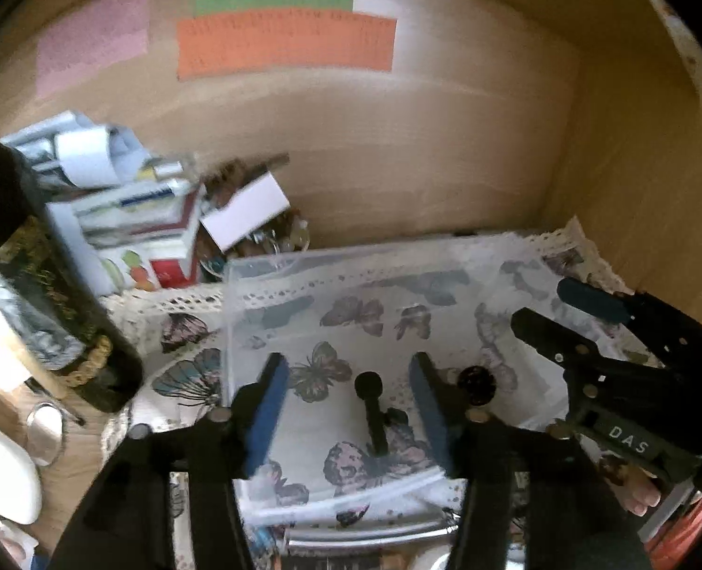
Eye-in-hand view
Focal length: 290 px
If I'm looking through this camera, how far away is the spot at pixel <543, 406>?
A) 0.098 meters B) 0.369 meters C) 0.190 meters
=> C)
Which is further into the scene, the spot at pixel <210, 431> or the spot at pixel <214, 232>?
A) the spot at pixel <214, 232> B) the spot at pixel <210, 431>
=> A)
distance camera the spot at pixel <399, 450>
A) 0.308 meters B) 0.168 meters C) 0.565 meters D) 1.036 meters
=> B)
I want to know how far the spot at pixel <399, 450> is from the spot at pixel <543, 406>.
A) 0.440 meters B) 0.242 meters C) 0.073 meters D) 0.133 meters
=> D)
